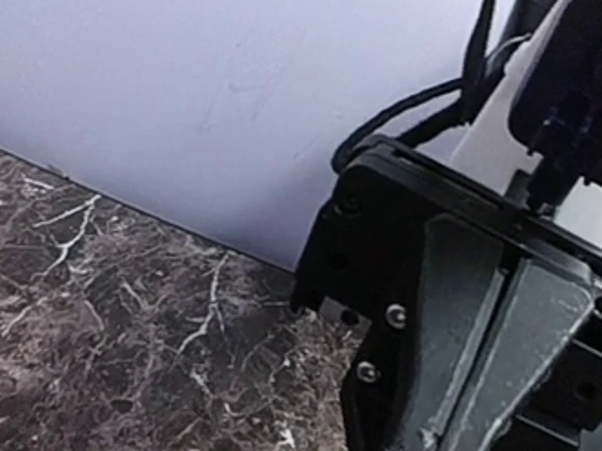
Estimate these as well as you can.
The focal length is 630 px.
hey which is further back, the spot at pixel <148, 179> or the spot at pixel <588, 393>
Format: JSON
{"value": "spot at pixel <148, 179>"}
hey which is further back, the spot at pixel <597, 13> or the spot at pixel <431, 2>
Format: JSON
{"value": "spot at pixel <431, 2>"}
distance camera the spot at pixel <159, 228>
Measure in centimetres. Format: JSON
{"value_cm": 70.8}
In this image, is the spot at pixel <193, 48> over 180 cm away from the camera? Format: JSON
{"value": false}
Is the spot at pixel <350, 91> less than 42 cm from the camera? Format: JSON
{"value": false}
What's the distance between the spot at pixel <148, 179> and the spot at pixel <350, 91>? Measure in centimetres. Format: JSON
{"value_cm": 28.5}
